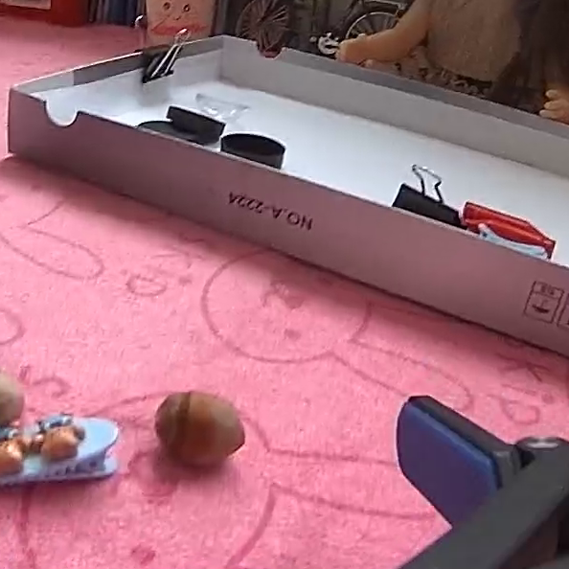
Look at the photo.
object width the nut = 2.4 cm
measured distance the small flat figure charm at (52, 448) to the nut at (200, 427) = 3.9 cm
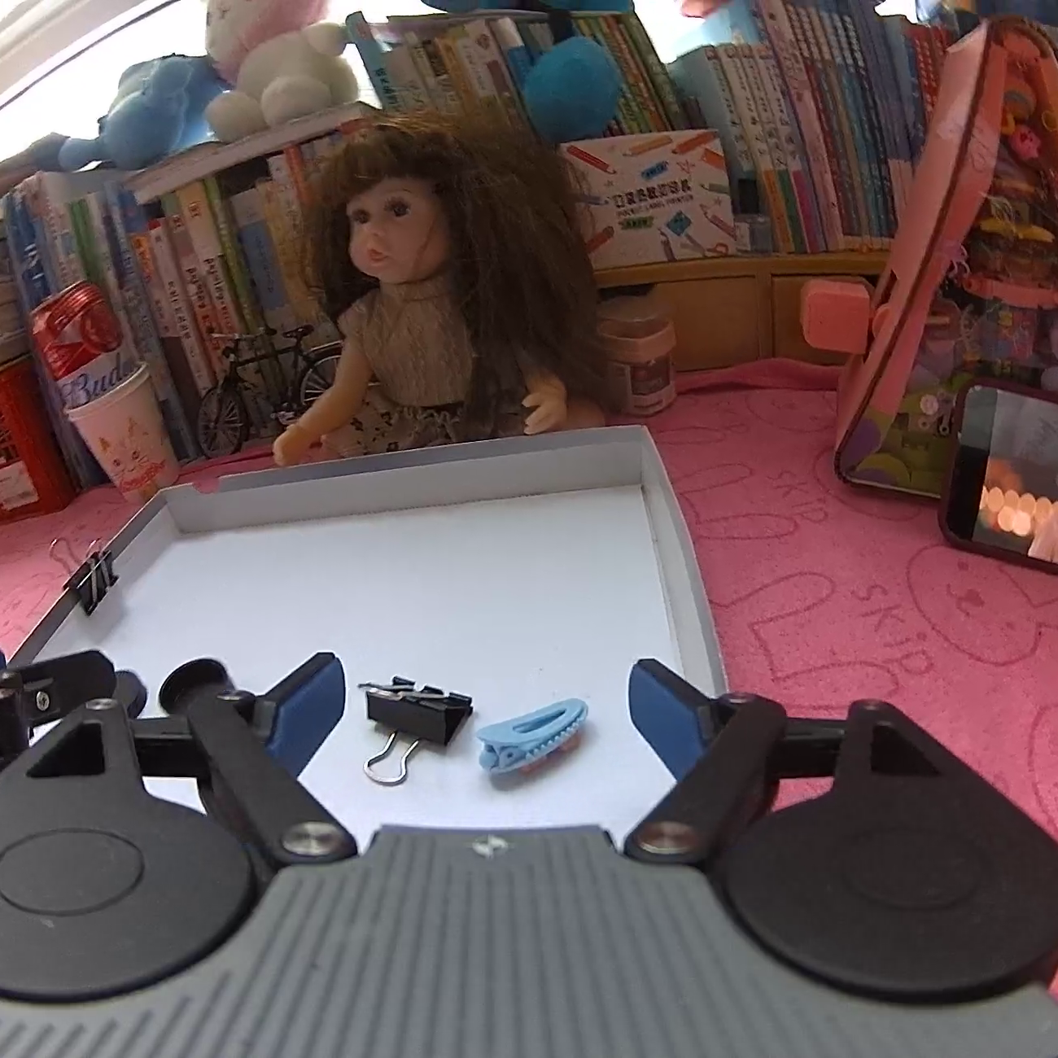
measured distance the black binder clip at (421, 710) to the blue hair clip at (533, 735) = 4.0 cm
